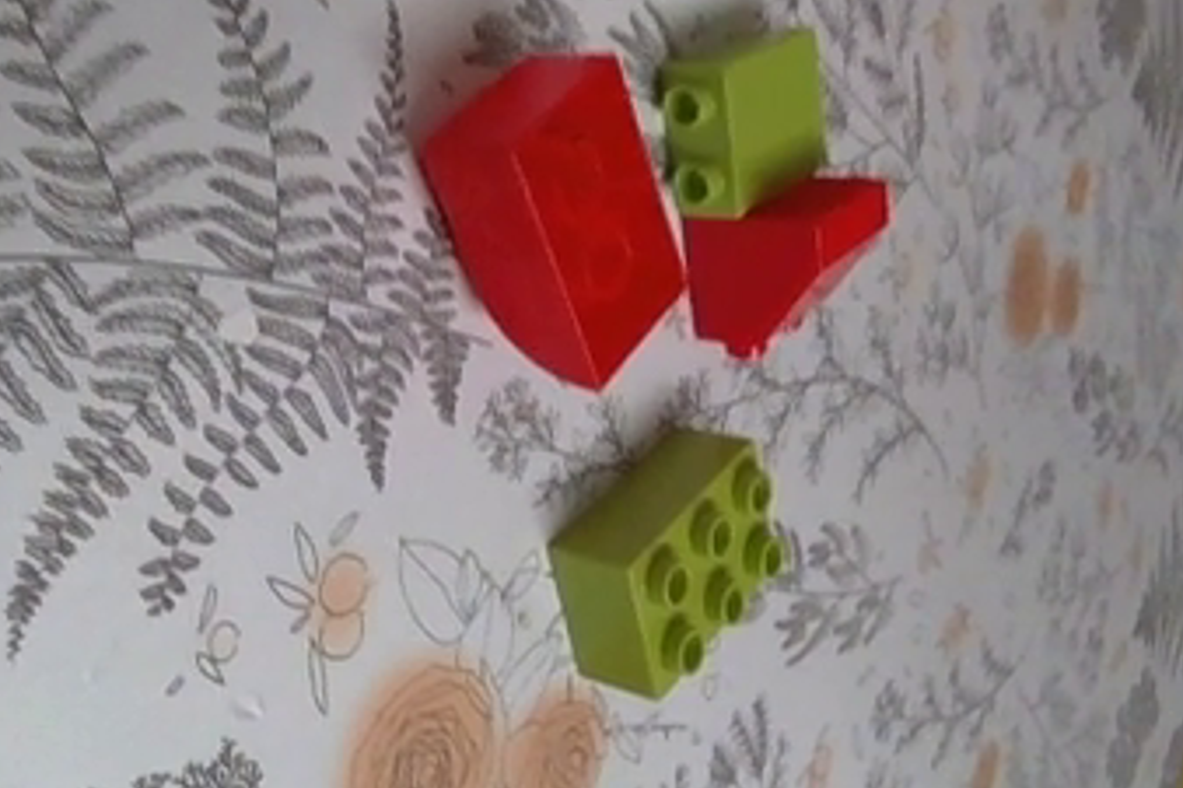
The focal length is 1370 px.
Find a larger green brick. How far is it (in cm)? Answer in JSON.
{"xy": [673, 558], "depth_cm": 25.5}
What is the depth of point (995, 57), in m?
0.407
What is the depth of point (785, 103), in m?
0.284
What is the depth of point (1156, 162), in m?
0.541
